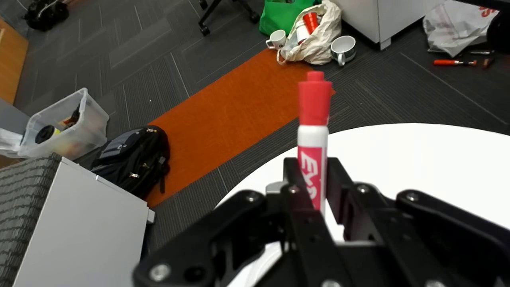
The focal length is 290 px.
[request] Is the cup @ (342, 48) or the marker @ (314, 88) the nearer one?
[reply] It's the marker.
[request] gripper aperture needed for the cup @ (342, 48)?
[reply] 11.6 centimeters wide.
